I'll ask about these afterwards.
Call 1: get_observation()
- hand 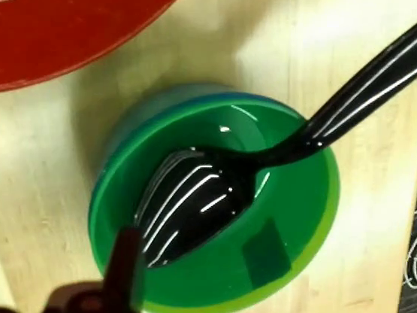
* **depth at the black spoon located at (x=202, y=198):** 26.5 centimetres.
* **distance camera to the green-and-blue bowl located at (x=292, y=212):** 28.4 centimetres.
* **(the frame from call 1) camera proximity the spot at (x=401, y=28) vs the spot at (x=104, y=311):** The spot at (x=104, y=311).
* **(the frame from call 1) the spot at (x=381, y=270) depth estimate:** 38.6 centimetres.
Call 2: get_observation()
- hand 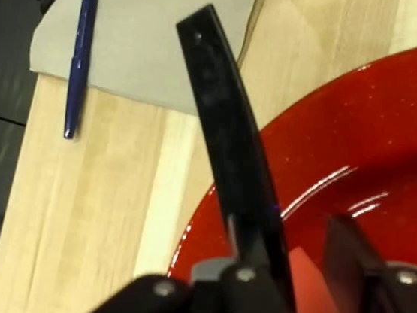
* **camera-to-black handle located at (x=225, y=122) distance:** 16.5 centimetres.
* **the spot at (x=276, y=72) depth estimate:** 27.7 centimetres.
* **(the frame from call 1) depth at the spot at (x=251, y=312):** 36.9 centimetres.
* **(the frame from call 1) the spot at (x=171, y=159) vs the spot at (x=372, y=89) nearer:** The spot at (x=372, y=89).
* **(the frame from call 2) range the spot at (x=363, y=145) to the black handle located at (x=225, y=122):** 7.4 centimetres.
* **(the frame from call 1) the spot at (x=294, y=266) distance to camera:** 27.9 centimetres.
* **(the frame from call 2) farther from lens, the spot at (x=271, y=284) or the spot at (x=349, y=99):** The spot at (x=349, y=99).
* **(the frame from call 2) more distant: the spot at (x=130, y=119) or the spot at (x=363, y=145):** The spot at (x=130, y=119).
